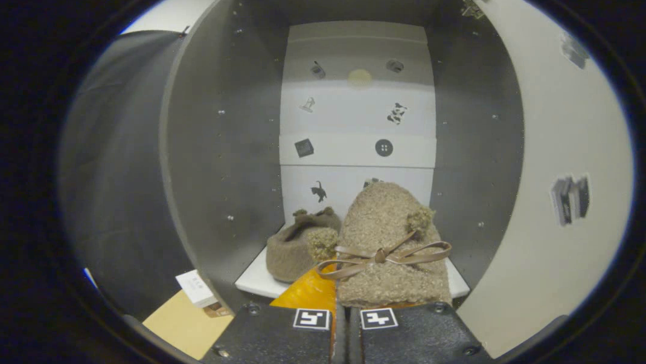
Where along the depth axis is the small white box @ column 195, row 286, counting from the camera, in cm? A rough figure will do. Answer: about 41 cm
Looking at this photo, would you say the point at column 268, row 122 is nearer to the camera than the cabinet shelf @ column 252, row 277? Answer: no
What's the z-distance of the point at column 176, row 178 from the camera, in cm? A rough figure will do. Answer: about 17 cm
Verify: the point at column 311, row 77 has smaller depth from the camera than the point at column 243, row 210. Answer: no
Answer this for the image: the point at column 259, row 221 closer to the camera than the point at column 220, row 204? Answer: no
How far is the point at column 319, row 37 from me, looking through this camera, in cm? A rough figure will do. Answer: about 37 cm
